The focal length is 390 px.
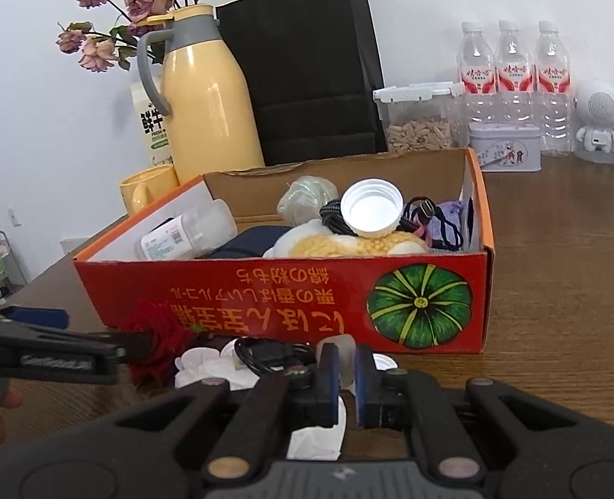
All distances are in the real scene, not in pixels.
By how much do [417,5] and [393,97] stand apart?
0.681 ft

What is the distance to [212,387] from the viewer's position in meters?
0.09

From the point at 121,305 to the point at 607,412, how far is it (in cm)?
34.6

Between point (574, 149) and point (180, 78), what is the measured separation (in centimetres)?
61.9

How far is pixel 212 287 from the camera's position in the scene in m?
0.25

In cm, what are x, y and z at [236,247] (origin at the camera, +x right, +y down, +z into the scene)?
(-6.3, -0.2, 34.6)

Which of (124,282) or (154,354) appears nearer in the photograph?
(154,354)

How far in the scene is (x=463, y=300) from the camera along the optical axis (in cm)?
19.5

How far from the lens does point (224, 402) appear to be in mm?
85

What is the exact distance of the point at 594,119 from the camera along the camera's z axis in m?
0.46

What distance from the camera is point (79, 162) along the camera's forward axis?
3.373ft

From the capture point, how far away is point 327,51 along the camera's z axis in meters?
0.53

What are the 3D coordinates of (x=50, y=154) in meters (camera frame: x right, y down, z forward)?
(-0.862, -0.318, 1.075)

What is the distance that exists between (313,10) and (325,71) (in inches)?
3.98

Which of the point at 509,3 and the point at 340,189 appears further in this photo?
the point at 509,3

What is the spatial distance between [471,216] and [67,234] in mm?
1360

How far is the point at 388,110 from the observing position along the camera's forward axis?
0.53 meters

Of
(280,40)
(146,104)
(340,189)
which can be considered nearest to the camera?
(340,189)

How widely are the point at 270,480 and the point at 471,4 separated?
680 millimetres

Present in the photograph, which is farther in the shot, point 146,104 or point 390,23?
point 146,104

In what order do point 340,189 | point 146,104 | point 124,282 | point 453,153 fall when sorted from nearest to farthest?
point 124,282 → point 453,153 → point 340,189 → point 146,104

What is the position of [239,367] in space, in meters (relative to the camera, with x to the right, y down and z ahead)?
(-0.040, 0.068, 0.220)

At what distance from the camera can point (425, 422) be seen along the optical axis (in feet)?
0.23
